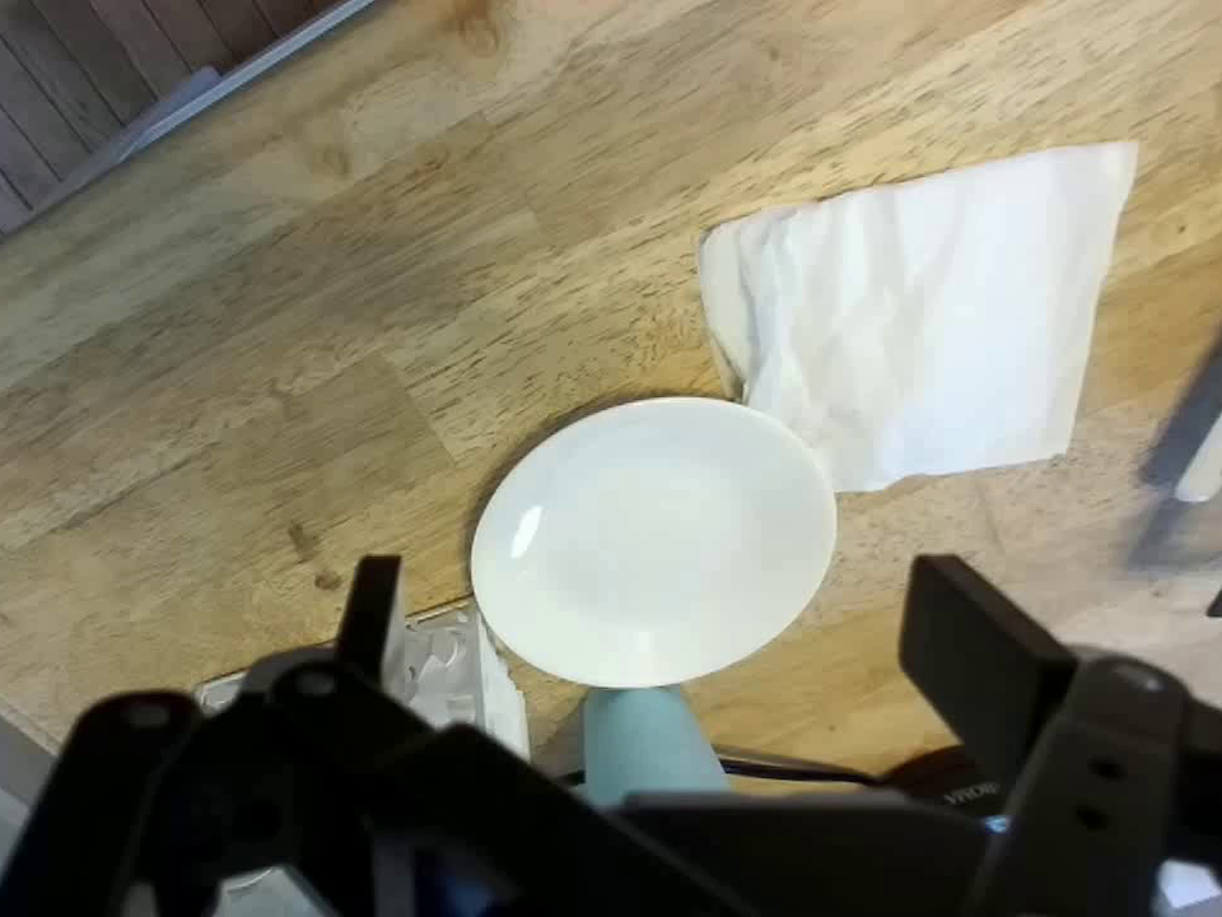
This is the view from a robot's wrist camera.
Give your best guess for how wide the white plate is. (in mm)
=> 170 millimeters
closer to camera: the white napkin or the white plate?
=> the white napkin
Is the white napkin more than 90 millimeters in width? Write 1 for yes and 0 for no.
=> 1
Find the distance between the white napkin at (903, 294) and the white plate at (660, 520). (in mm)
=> 141 millimeters
